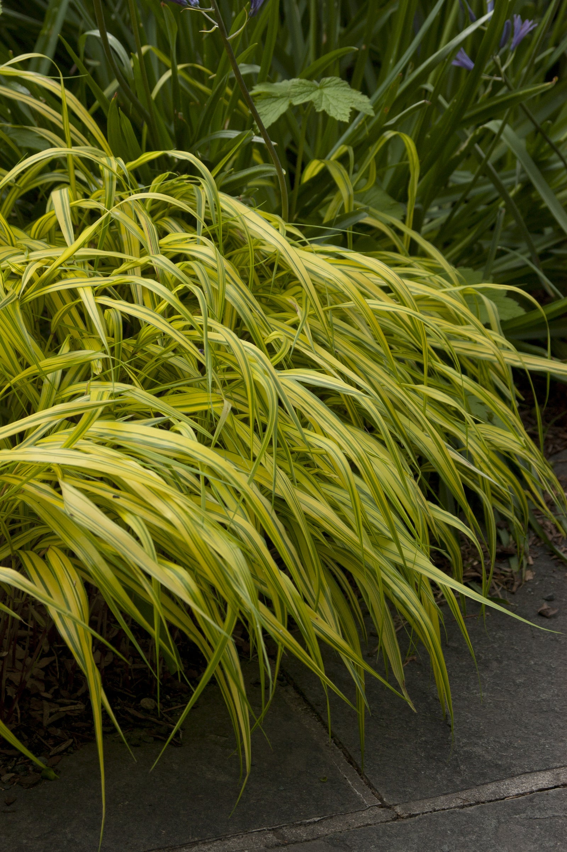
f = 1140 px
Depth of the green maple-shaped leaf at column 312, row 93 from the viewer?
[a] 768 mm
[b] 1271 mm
b

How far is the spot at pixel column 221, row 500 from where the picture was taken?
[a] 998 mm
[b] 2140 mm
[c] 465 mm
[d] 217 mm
a

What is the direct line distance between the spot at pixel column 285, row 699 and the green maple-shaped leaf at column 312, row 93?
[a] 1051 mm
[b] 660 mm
b

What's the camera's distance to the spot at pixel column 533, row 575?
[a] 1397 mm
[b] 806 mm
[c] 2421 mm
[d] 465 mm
a

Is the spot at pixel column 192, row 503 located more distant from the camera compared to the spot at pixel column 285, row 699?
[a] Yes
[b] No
b

